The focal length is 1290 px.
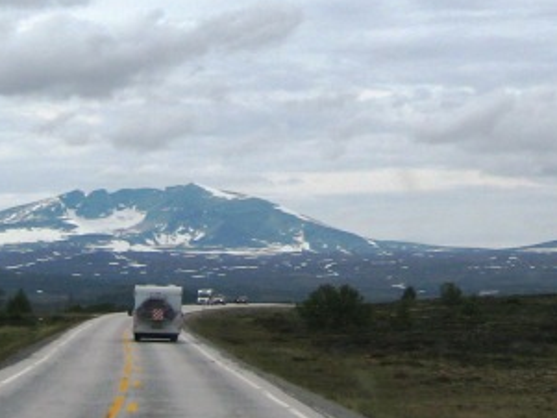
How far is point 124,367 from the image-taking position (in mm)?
40384

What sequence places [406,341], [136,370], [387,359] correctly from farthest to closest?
1. [406,341]
2. [387,359]
3. [136,370]

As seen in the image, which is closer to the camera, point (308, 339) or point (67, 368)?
point (67, 368)

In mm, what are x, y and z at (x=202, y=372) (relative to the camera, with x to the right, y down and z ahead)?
(-2235, 4825, 38138)

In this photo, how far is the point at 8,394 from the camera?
93.2ft

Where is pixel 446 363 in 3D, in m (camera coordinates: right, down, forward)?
(6.86, 6.38, 54.78)

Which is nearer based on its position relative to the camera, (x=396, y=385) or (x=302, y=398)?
(x=302, y=398)

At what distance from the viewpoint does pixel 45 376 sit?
35.6m

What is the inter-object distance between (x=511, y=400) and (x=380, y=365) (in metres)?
16.9

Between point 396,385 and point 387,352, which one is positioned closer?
point 396,385

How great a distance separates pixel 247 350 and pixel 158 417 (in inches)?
1285

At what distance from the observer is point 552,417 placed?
31158mm

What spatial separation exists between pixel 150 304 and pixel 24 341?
6.33 meters

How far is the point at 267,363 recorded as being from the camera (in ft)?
153

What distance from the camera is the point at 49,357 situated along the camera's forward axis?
4614 centimetres

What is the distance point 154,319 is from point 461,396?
2639 cm

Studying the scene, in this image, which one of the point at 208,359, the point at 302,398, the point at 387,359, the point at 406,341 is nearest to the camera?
the point at 302,398

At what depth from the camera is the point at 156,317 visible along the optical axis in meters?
61.5

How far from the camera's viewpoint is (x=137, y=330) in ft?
202

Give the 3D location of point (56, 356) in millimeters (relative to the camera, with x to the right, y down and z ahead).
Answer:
(-8205, 5470, 47409)

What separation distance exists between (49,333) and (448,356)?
23268 millimetres

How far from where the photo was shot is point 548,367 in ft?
174

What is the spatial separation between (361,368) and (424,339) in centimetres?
2573
